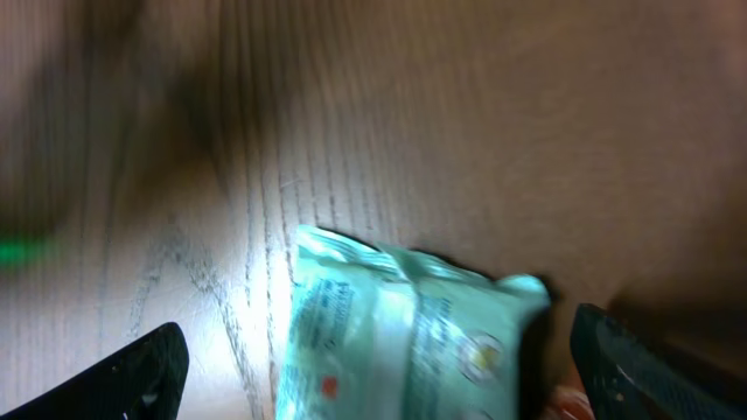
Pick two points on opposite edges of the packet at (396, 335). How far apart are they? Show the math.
Actual span: about 6.7 cm
Edge pixels: (291, 322), (517, 350)
Span in pixels = sqrt((517 - 291)^2 + (350 - 322)^2) = 228 px
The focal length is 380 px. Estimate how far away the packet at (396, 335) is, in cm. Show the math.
Depth = focal length * actual span / span in pixels = 380 * 6.7 / 228 = 11.2 cm
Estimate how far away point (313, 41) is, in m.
0.16
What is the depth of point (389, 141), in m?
0.14
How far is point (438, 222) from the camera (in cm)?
13.5
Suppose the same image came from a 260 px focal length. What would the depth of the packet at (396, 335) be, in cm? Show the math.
Depth = focal length * actual span / span in pixels = 260 * 6.7 / 228 = 7.6 cm
